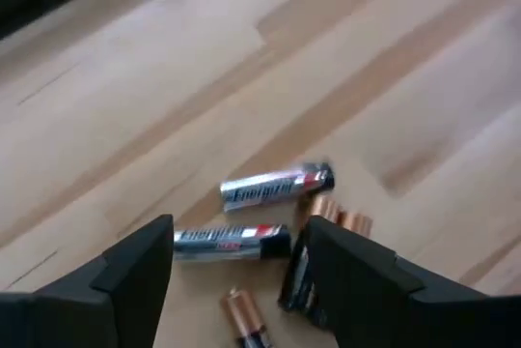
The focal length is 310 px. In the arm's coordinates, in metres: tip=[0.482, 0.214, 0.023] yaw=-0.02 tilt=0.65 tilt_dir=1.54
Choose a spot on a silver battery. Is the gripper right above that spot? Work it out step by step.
Silver battery: at (230, 241)
Spot straight below the gripper: (239, 237)
Gap right in the picture ≈ -0.004 m
Gap up in the picture ≈ -0.001 m
Picture right, in the arm's axes = (cos(yaw), sin(yaw)) = (cos(-0.02), sin(-0.02)) = (1.000, -0.020)
Picture up, in the arm's axes = (-sin(yaw), cos(yaw)) = (0.020, 1.000)
Move = gap right × picture right + gap up × picture up = -0.004 × (1.000, -0.020) + (-0.001) × (0.020, 1.000) = (-0.004, -0.001) m
Goal = tip + move = (0.482, 0.214) + (-0.004, -0.001) = (0.478, 0.213) m
Length of the move = √((-0.004)² + (-0.001)²) = 0.004 m
Lined up (within 0.02 m)? 0.004 < 0.02, so yes
